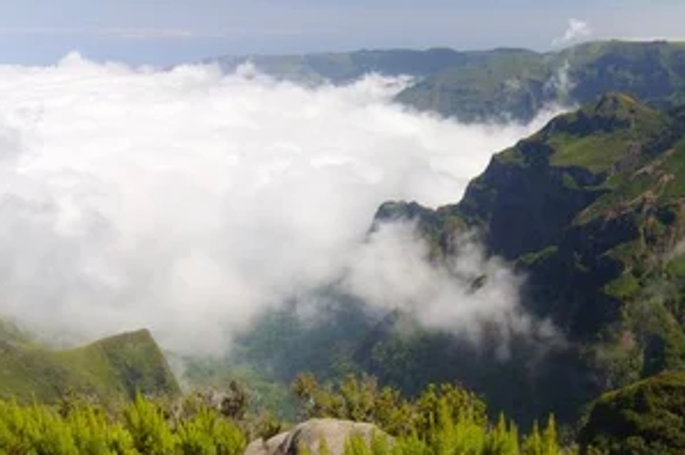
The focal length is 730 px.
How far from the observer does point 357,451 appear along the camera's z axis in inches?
473

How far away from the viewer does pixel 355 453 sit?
1195cm

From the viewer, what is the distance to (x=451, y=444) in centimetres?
1091

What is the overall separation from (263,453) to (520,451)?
1380cm

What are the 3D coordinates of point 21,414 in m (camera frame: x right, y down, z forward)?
(-8.57, 5.16, 20.10)

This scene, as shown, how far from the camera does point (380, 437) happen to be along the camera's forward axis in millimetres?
12466

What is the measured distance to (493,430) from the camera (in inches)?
474

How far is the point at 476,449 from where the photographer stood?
11365 mm

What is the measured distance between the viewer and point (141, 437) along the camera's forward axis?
2050cm

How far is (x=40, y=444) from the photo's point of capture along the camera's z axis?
19149mm

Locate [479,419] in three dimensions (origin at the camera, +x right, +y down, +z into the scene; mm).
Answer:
(3025, 4263, 15412)

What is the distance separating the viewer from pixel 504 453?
1102 centimetres

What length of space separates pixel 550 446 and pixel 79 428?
13.5m

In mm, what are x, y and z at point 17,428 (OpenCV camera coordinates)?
(-8478, 5391, 19582)
